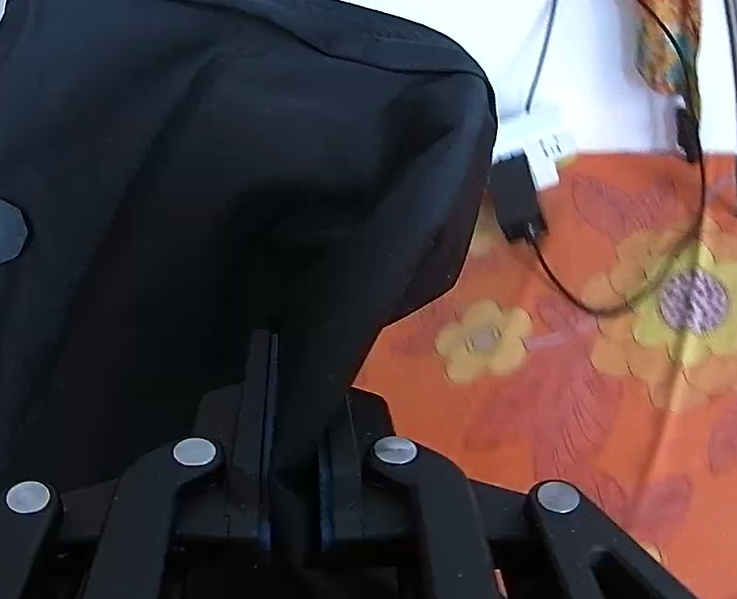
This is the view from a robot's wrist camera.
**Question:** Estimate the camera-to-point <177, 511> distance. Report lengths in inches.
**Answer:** Roughly 2.7 in.

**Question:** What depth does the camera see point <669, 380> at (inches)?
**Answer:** It's about 11.3 in away.

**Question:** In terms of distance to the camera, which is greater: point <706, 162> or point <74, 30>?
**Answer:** Probably point <706, 162>.

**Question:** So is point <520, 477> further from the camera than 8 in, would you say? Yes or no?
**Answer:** Yes

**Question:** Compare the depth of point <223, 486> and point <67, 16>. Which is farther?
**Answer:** Point <67, 16> is further.

